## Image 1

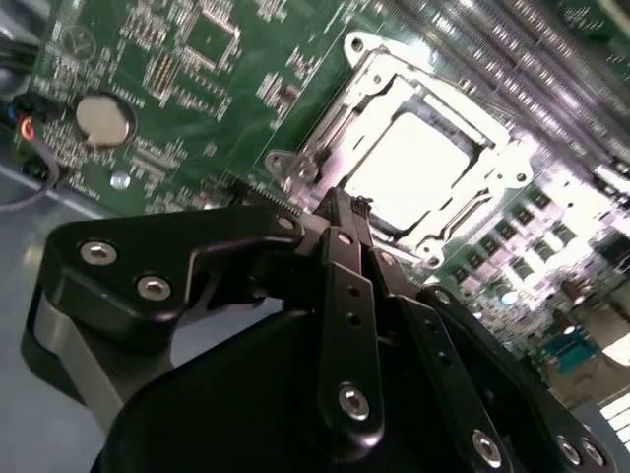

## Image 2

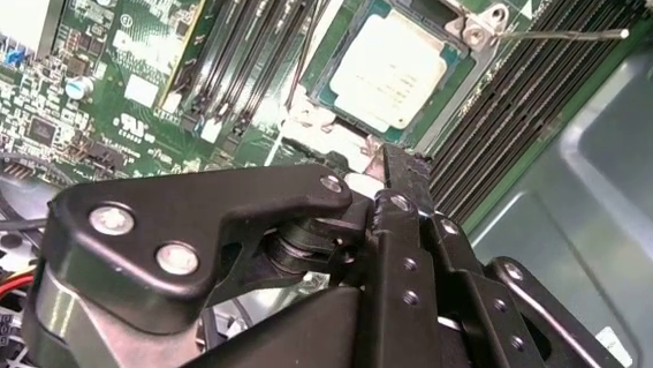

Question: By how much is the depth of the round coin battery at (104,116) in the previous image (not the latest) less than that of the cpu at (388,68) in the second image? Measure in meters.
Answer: 0.054 metres

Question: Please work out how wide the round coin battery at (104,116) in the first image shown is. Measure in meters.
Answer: 0.021 metres

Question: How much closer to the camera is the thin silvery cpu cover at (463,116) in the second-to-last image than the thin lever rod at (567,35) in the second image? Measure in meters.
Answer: 0.041 metres

